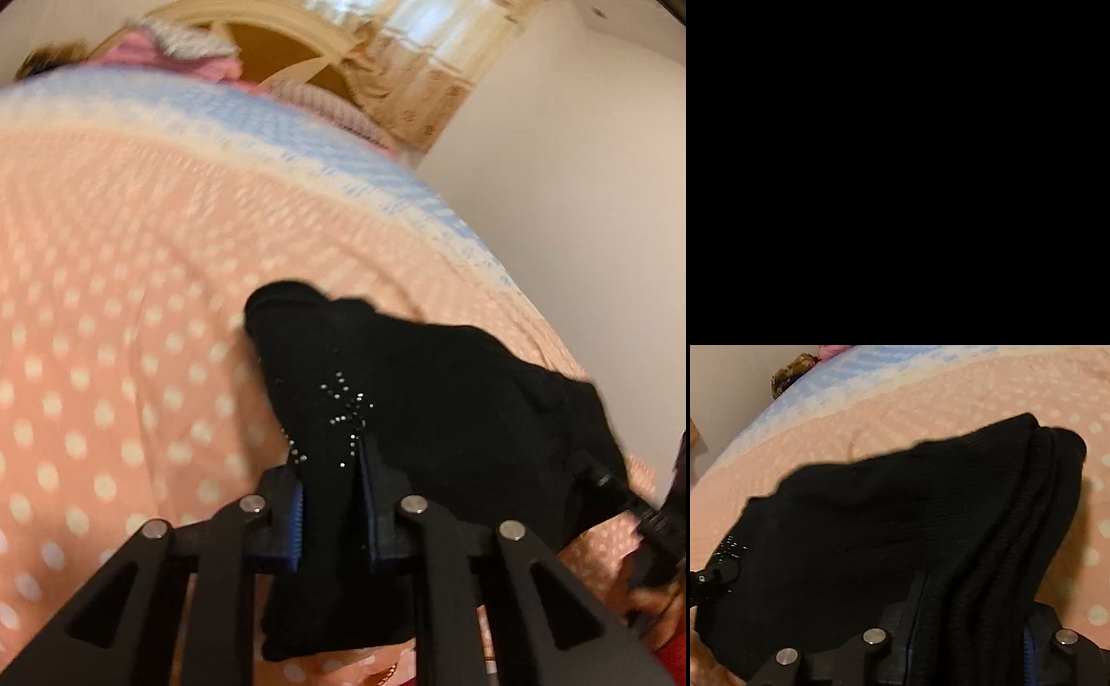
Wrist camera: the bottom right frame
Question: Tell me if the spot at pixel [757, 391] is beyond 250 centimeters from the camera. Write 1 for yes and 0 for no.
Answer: 0

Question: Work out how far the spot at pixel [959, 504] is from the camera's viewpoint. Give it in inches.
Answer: 5.0 inches

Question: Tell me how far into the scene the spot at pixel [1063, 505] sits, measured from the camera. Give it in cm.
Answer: 10.6 centimeters

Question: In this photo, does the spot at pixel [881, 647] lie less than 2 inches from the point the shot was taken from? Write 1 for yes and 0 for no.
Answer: 0

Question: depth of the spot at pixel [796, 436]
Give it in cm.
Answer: 46.6 centimeters

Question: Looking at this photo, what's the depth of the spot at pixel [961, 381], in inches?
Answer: 12.2 inches

